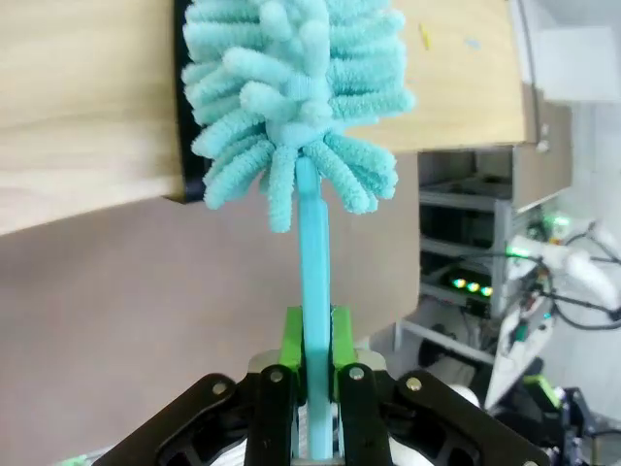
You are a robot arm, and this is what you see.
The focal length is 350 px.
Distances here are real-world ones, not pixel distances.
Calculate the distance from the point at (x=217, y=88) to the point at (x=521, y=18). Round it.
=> Approximately 1.9 m
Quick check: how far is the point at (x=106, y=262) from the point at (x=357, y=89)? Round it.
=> Approximately 0.5 m
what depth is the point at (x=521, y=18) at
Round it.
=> Approximately 1.3 m
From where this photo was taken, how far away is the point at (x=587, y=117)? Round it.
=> Approximately 2.1 m
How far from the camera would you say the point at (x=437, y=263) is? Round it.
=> Approximately 2.0 m
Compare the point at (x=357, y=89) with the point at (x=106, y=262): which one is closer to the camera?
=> The point at (x=357, y=89)
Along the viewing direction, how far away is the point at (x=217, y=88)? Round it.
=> Approximately 0.1 m
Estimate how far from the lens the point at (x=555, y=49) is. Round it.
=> Approximately 1.3 m
